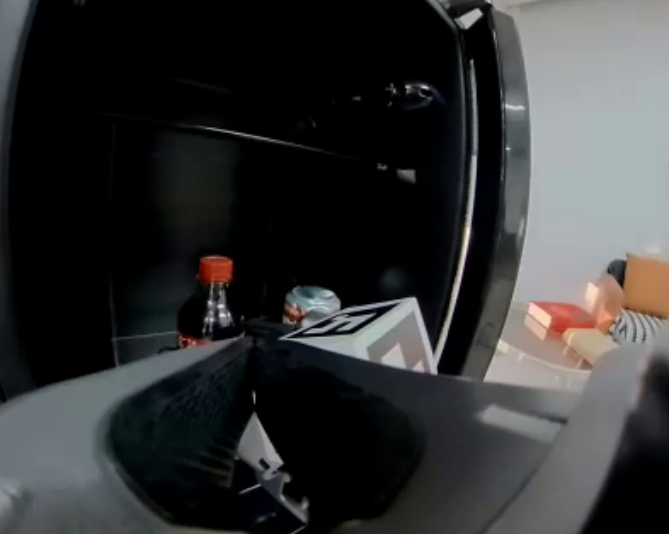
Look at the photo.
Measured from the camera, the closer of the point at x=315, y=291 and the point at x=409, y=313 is the point at x=409, y=313.
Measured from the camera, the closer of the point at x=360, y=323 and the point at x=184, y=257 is the point at x=360, y=323.
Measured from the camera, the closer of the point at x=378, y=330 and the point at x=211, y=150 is the point at x=378, y=330.
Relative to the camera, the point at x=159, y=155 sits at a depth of 28.4 centimetres.
